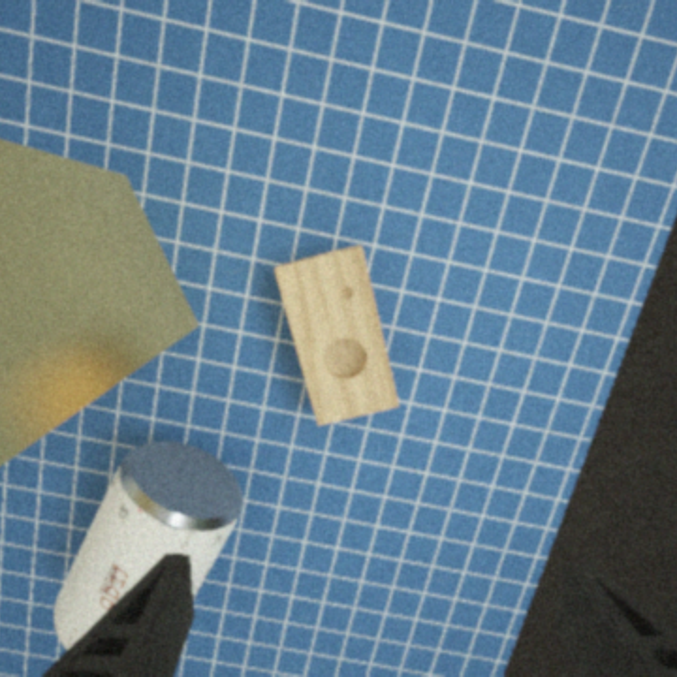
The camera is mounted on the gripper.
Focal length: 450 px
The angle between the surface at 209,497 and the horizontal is 90 degrees.
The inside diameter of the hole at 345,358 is 1.0 inches.
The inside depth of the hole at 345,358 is 0.3 inches.
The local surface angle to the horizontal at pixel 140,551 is 5 degrees.
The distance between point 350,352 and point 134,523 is 5.7 inches.
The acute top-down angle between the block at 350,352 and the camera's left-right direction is 76 degrees.
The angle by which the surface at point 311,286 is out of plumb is 90 degrees.
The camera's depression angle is 77 degrees.
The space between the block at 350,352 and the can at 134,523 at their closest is 2.5 inches.
